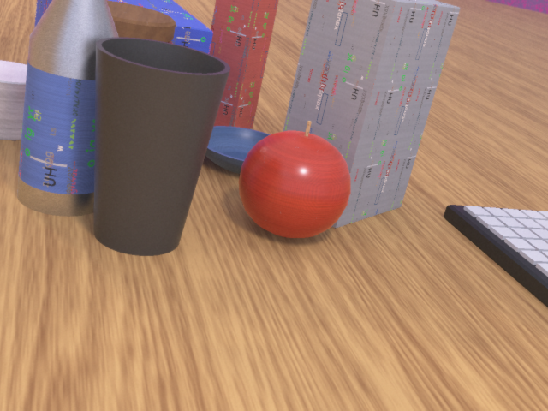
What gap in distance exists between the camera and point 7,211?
0.44 m

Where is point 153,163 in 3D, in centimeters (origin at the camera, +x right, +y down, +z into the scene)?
(-6.5, -2.3, 39.2)

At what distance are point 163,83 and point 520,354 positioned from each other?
0.25 meters

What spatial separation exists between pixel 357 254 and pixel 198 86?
0.17m

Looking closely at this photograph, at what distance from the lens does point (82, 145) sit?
432mm

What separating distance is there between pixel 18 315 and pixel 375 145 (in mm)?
274

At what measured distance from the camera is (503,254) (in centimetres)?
51.1

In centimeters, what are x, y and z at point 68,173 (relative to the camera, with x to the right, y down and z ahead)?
(-12.4, -1.9, 43.5)

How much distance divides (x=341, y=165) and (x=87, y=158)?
159mm

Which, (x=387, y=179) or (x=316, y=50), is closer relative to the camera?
(x=316, y=50)

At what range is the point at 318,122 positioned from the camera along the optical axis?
51.0 cm

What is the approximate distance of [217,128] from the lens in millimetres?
616

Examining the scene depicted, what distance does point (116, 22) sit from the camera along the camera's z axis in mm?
480

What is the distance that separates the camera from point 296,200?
0.45 metres

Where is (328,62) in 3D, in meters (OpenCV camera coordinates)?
(0.038, -0.100, 0.497)

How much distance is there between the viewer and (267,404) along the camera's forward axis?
1.043 ft

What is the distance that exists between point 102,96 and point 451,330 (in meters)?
0.24

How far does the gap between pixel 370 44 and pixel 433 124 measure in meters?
0.44

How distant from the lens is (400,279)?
46.2 cm
